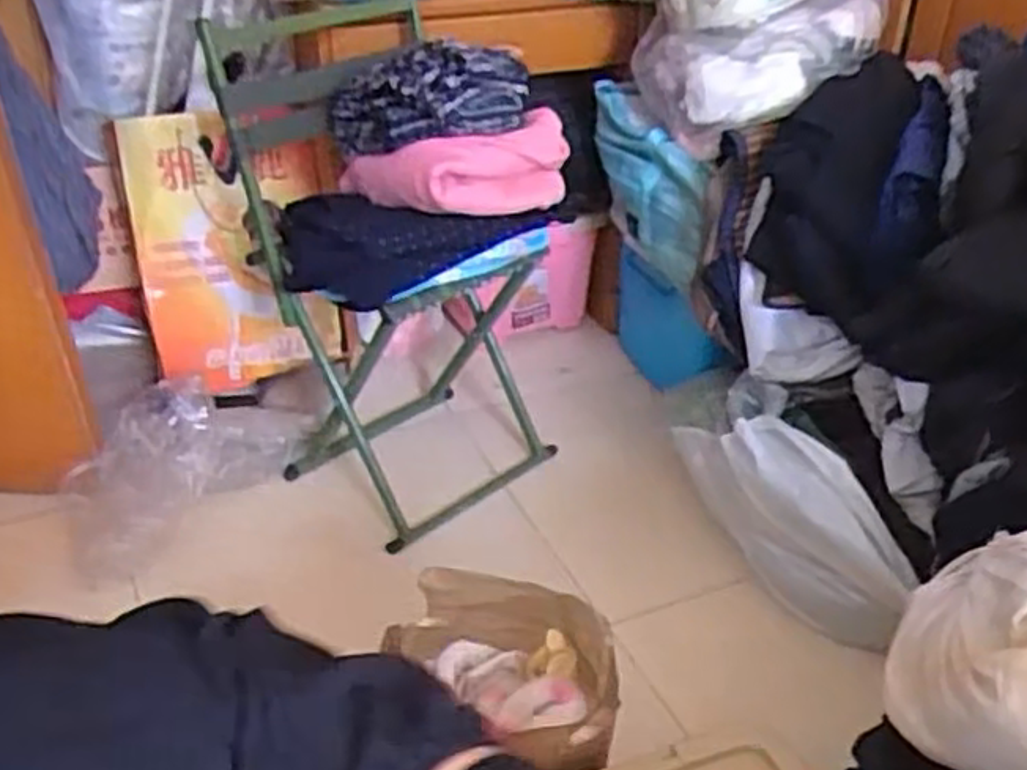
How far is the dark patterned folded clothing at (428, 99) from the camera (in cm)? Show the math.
Edges: (329, 111), (529, 75)
Actual size ≈ 26.4 cm
Apparent size = sqrt((529 - 329)^2 + (111 - 75)^2) = 203 px
Focal length ≈ 1000 px
Distance = focal length * actual size / apparent size = 1000 * 26.4 / 203 = 130.0 cm
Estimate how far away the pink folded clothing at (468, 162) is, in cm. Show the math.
Edges: (340, 186), (562, 126)
Actual size ≈ 30.2 cm
Apparent size = sqrt((562 - 340)^2 + (186 - 126)^2) = 230 px
Distance = focal length * actual size / apparent size = 1000 * 30.2 / 230 = 131.3 cm
